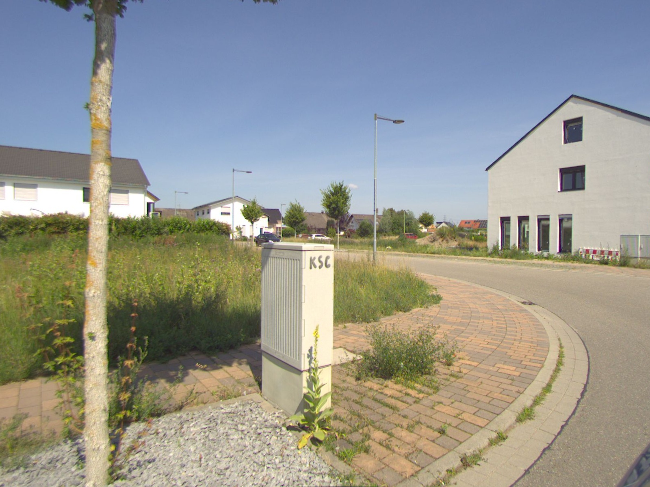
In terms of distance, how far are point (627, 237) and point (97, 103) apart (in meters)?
21.5

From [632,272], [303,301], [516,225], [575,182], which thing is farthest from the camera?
[516,225]

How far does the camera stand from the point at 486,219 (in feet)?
95.3

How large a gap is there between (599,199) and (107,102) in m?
26.2

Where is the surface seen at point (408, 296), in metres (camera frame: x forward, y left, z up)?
(8.97, -1.89, -1.14)

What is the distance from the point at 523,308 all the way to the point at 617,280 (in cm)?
682

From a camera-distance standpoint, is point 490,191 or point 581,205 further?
point 490,191

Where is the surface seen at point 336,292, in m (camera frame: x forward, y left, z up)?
(8.34, -0.25, -0.98)

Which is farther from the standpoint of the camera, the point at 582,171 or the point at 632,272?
the point at 582,171

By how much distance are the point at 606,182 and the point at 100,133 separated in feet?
85.8

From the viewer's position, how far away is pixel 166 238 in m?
27.0

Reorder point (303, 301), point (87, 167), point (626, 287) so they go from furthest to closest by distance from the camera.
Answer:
1. point (87, 167)
2. point (626, 287)
3. point (303, 301)

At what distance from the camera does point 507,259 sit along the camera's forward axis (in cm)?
2117

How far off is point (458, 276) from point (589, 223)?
42.4 ft

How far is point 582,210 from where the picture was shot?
75.7ft

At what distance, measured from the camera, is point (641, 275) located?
14.2 m

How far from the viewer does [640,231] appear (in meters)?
20.5

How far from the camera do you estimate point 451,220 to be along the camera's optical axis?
35.7 metres

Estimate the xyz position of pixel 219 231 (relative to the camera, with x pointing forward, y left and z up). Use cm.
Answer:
(2905, 744, 82)

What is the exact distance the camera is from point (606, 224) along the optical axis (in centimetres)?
2196

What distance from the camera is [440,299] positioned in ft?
30.5

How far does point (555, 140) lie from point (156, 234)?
27.3 metres

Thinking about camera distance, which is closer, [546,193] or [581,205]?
[581,205]
